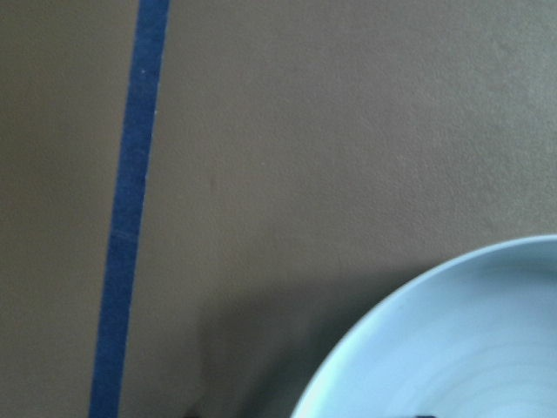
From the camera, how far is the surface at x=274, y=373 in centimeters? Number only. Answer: 14.8
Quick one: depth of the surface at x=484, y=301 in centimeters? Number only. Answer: 14.9
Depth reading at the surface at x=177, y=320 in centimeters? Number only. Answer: 14.5
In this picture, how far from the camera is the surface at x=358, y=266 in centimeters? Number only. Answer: 14.8
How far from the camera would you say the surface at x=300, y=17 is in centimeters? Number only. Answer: 14.2
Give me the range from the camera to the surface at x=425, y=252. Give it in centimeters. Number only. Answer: 14.9
